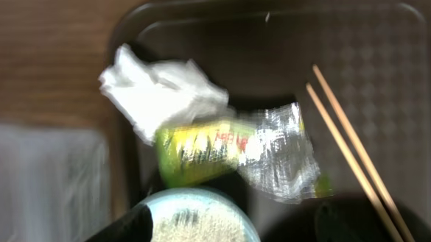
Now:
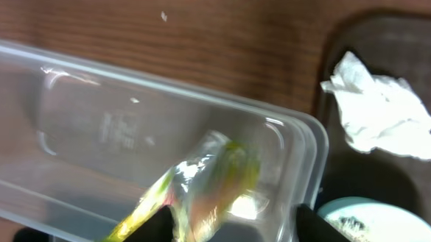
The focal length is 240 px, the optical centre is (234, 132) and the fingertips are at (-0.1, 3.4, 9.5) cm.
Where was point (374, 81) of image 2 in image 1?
[149, 70]
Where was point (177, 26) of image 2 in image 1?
out of view
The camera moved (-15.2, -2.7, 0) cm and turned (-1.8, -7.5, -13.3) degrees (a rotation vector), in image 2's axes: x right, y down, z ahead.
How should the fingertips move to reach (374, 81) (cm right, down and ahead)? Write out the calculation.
Same point in image 1: (149, 70)
Lens distortion: small
Corrected for the turn = (149, 70) rotated by (1.8, 7.5, 13.3) degrees = (199, 50)
Disparity in x = 199 - 374 = -175 px
Pixels from centre = 199 - 234 = -35 px
Depth = (focal length × move right - pixels from centre × move ahead) / disparity = (240 × (-15.2) - (-35) × 0) / (-175) = (-3648 - 0) / (-175) = -3648 / (-175) = 20.8 cm
Right of the camera = (x - centre x) × depth / focal length = (374 - 234) × 20.8 / 240 = 12.1 cm
Down from the camera = (y - centre y) × depth / focal length = (81 - 132) × 20.8 / 240 = -4.4 cm
Offset = (right, down, depth) - fingertips = (12.1, -4.4, 20.8) - (-0.1, 3.4, 9.5) = (12.2, -7.8, 11.3) cm
Is that point where the fingertips would close? no
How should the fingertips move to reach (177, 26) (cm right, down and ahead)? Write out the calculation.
Same point in image 1: out of view, so can't triangulate
Estimated depth ≈ 25.3 cm
Right of the camera = (x - centre x) × depth / focal length = (177 - 234) × 25.3 / 240 = -6.0 cm
Down from the camera = (y - centre y) × depth / focal length = (26 - 132) × 25.3 / 240 = -11.2 cm
Offset = (right, down, depth) - fingertips = (-6.0, -11.2, 25.3) - (-0.1, 3.4, 9.5) = (-5.9, -14.6, 15.8) cm
Is that point where the fingertips would close? no
